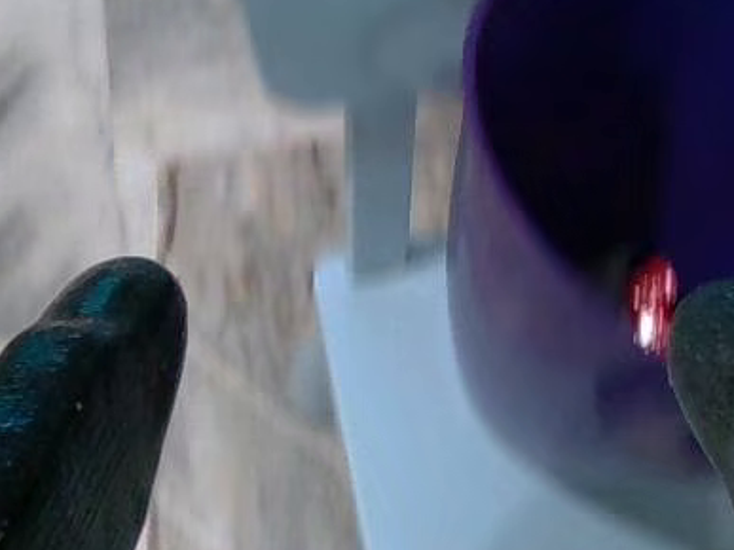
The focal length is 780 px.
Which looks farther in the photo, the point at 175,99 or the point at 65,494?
the point at 175,99

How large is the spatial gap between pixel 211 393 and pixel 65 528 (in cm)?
79.4

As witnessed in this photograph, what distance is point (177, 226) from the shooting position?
93.7 centimetres

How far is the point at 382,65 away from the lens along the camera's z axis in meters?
0.44

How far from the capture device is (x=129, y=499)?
83 mm

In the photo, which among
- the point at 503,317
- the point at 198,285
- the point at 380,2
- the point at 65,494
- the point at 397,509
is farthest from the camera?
the point at 198,285

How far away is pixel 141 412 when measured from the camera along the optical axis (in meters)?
0.08

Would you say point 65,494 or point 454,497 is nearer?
point 65,494

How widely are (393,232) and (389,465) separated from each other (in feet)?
0.54

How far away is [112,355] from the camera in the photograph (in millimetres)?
78

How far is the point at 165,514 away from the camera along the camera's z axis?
78.1 cm

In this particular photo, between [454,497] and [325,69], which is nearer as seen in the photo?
[325,69]

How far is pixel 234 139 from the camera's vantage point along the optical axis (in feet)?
3.29

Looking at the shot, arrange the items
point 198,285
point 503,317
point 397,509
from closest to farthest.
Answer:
point 503,317, point 397,509, point 198,285

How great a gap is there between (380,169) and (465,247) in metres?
0.18

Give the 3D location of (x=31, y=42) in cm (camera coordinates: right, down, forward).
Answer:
(-46.4, -32.1, 106.0)

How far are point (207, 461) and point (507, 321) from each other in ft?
1.82

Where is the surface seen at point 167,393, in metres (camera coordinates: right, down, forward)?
(-0.025, 0.015, 0.097)

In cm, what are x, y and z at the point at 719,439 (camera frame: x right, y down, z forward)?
(4.2, 1.9, 9.2)

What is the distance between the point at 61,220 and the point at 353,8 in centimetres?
63.9

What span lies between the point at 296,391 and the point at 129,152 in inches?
15.28

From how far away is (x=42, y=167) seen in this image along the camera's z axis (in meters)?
0.97

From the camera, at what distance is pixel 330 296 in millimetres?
596
